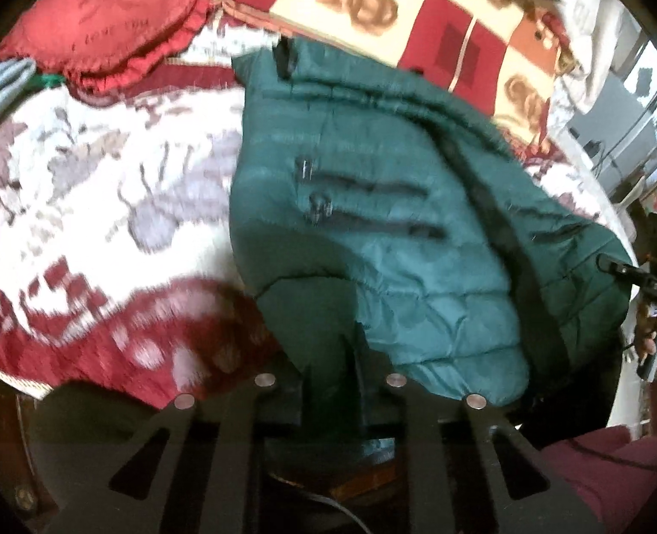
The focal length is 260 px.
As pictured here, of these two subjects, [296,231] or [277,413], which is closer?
[277,413]

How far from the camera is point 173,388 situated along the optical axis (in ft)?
0.455

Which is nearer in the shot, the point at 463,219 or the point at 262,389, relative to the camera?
the point at 262,389

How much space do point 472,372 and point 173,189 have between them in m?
0.261

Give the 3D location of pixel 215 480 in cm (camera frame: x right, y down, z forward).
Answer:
(-2.5, 4.8, 4.1)

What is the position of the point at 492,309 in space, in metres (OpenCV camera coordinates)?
(0.122, 0.032, 0.167)

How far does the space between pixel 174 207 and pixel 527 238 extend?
0.346 metres

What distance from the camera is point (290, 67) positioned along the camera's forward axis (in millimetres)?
225

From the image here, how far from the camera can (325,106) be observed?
0.802 feet

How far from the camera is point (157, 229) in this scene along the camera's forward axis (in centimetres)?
16.3

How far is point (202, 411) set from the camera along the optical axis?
0.067 m

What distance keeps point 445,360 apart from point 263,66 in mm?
349

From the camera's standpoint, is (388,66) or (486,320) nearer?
(486,320)

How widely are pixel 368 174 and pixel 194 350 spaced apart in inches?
7.11

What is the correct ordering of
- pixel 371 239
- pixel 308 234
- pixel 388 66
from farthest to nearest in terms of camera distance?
pixel 388 66
pixel 371 239
pixel 308 234

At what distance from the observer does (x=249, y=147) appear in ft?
0.618

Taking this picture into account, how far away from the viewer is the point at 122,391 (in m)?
0.127

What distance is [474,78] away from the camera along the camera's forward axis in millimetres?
435

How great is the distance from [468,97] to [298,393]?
2.201ft

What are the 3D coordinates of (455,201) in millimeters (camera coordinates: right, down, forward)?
(110, -56, 206)

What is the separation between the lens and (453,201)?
205 millimetres

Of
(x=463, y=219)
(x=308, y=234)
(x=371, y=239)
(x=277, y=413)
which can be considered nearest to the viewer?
(x=277, y=413)

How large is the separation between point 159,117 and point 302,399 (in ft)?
1.150
